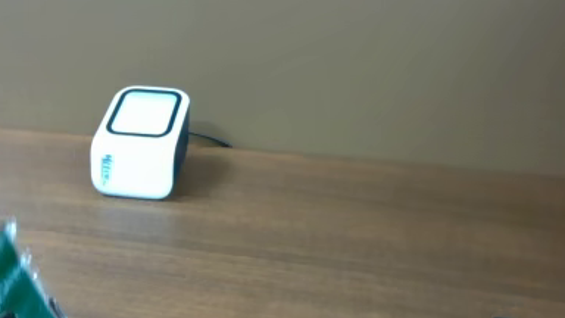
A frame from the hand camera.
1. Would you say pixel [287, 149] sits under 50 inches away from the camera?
Yep
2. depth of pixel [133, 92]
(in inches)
21.7 inches
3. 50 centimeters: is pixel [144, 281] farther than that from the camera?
Nope
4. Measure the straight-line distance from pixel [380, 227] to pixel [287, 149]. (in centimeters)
19.6 centimeters
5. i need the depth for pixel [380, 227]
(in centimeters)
48.8 centimeters
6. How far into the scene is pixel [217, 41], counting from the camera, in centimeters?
58.5 centimeters
